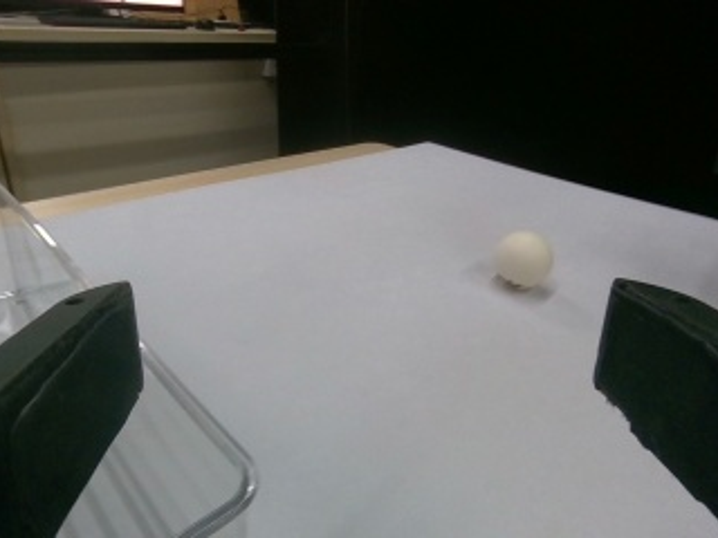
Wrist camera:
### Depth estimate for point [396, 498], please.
I'd say 19.3 centimetres.

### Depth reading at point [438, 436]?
About 22.5 centimetres from the camera.

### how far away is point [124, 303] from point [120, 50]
It comes to 144.2 centimetres.

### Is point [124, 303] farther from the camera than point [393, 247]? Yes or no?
no

